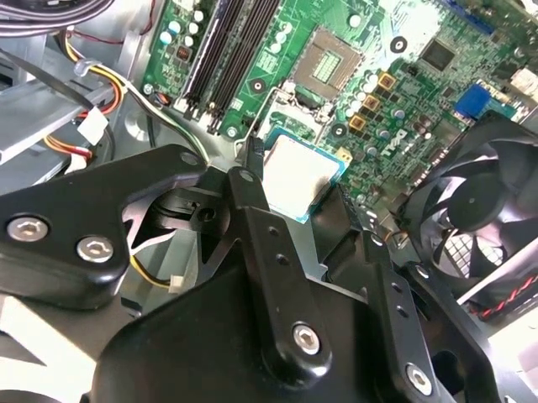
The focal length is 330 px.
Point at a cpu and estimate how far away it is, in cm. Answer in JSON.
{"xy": [300, 175], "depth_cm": 14.9}
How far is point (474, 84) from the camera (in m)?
0.247
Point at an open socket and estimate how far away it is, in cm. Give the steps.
Pixel: (334, 57)
Opposite edges: (309, 89), (341, 41)
Size in pixels = sqrt((341 - 309)^2 + (89 - 41)^2) = 58 px
True size ≈ 4.0 cm
Depth = focal length * true size / size in pixels = 330 * 4.0 / 58 = 22.8 cm
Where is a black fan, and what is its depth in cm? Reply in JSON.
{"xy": [478, 210], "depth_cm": 18.6}
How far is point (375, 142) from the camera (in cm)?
27.8
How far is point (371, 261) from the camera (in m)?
0.108
